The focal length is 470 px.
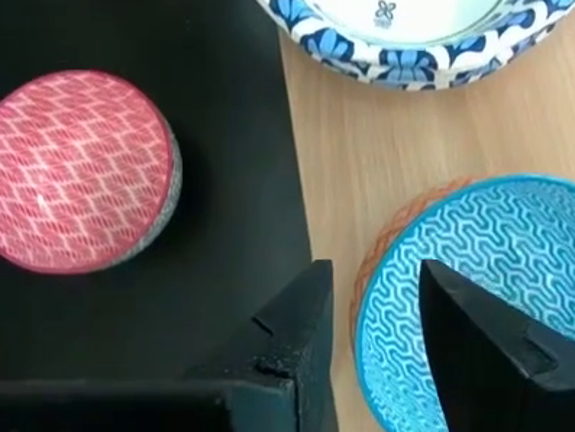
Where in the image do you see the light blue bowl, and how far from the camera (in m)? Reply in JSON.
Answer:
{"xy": [542, 258], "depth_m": 0.206}

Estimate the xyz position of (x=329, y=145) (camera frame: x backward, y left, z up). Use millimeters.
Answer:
(-272, -25, 41)

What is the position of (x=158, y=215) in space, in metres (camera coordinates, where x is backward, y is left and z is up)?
(-0.270, 0.070, 0.001)

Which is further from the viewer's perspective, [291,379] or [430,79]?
[430,79]

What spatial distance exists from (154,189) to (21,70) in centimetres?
14.6

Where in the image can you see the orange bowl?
(391, 222)

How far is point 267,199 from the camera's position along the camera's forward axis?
31.8 cm

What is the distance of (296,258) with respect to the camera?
0.31m

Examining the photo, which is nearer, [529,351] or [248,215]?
[529,351]

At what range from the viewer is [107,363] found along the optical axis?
1.030 ft

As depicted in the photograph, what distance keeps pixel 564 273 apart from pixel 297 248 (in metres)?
0.16

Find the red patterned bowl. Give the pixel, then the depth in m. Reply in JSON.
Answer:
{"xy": [70, 164], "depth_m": 0.332}

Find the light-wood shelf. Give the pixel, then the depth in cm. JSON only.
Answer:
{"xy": [345, 135], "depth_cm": 27.1}

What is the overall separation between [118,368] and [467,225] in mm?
233

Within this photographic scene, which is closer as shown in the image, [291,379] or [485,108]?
[291,379]

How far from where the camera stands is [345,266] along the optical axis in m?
0.26

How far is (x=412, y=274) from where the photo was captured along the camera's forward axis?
0.21 metres

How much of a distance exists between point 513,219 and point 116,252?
8.11 inches

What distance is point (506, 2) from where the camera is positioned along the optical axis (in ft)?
0.78

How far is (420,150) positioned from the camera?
0.864 feet

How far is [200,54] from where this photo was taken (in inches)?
13.61
